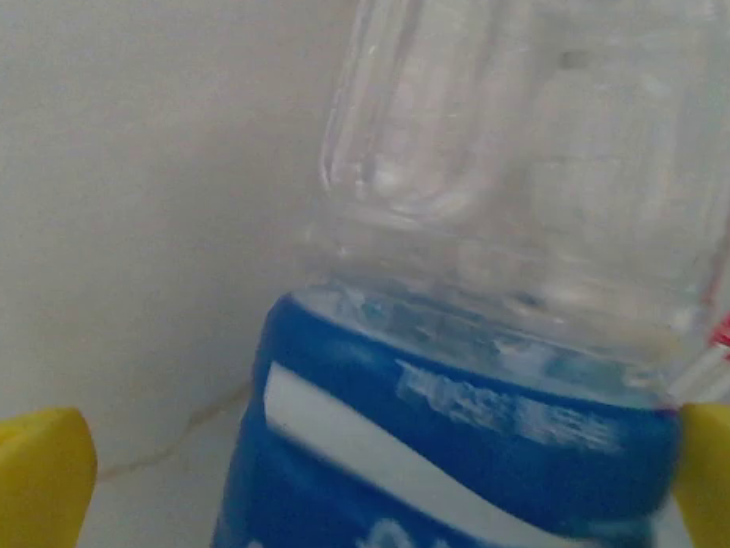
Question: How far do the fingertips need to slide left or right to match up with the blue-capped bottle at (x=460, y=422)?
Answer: right: 0.009 m

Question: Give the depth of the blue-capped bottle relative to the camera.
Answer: about 0.069 m

